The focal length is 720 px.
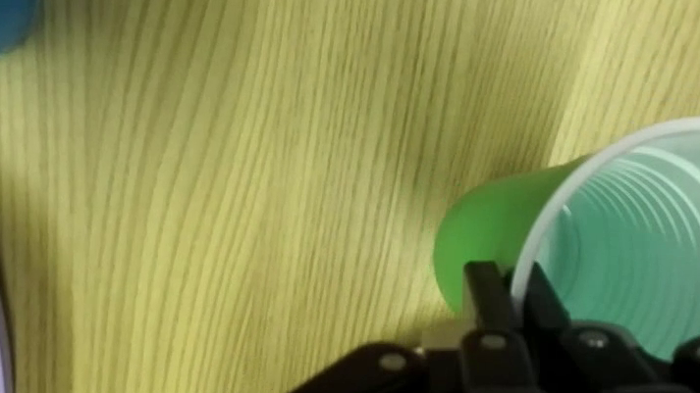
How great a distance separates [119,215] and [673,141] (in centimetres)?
22.4

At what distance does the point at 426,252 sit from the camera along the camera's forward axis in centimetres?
31.0

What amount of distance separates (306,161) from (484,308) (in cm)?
16.6

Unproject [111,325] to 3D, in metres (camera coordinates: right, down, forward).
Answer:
(-0.107, 0.058, 0.323)

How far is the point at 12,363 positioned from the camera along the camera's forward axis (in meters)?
0.328

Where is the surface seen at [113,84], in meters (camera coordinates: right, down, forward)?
(-0.093, -0.044, 0.290)

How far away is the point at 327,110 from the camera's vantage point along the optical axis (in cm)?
29.1

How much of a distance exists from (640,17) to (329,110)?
125 millimetres

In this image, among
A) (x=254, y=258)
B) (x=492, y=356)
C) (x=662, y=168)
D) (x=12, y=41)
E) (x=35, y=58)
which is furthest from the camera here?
(x=254, y=258)

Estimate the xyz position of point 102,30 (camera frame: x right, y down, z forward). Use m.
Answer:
(-0.094, -0.063, 0.283)

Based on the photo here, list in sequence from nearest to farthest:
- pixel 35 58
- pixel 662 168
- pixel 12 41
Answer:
pixel 662 168 → pixel 12 41 → pixel 35 58

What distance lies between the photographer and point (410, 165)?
0.298 metres

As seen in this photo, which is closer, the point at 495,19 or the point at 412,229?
the point at 495,19

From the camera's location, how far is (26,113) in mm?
294

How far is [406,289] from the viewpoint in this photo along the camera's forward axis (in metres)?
0.316

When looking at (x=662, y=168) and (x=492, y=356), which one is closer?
(x=492, y=356)

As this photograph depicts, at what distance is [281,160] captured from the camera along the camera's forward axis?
0.978ft

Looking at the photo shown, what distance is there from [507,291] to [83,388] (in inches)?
9.88

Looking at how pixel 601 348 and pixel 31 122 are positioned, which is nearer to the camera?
pixel 601 348

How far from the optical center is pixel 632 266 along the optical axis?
0.755ft

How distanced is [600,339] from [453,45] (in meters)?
0.177

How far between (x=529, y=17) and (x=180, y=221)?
0.164 meters

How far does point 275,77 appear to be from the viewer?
288mm
